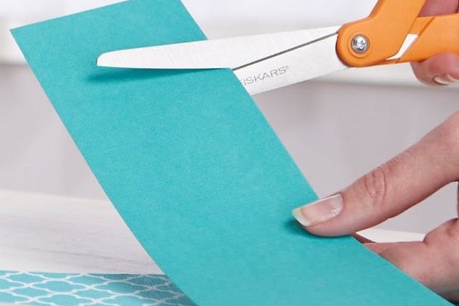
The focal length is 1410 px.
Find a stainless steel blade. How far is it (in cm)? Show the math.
Pixel: (244, 57)
Edges: (97, 59), (336, 57)
Size in the image = √((336 − 97)² + (59 − 57)²) = 239 px
Physical size ≈ 8.8 cm
Depth = focal length × physical size / size in the image = 1410 × 8.8 / 239 = 51.9 cm
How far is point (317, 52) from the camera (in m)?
0.545
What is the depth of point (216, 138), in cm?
47.8
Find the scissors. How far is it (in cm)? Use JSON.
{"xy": [389, 9], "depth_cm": 56.1}
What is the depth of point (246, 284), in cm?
43.4
